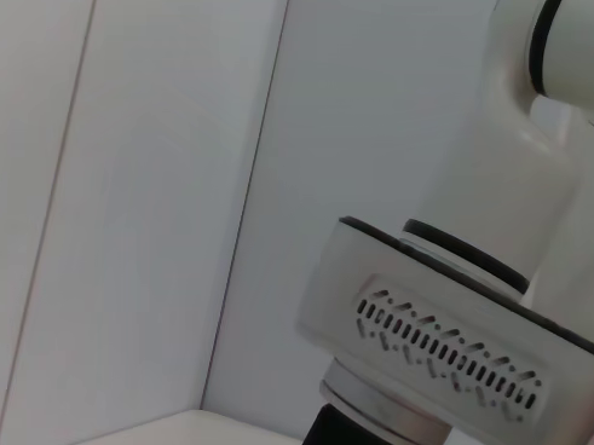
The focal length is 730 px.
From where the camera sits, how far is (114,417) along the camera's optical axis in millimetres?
825

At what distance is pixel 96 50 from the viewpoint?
0.676m

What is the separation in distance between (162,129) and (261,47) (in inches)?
9.67

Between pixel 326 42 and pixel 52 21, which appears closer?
pixel 52 21

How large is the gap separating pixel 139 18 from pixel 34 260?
25.6 cm

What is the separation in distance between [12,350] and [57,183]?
5.92 inches

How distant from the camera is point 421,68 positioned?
95.4 centimetres

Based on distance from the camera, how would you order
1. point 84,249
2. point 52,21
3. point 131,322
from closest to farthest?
point 52,21 → point 84,249 → point 131,322

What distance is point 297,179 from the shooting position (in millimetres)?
1002

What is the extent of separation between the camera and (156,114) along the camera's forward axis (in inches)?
30.90

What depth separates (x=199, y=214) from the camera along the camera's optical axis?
0.913 metres

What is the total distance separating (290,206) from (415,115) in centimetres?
20.6

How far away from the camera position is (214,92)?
0.892m

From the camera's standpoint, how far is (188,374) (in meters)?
0.972

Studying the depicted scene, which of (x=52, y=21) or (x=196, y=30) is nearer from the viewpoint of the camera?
(x=52, y=21)

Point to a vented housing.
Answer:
(450, 353)

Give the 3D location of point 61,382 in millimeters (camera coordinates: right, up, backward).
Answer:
(-228, -155, -723)

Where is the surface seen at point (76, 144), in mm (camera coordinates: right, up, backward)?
(-200, 71, -676)
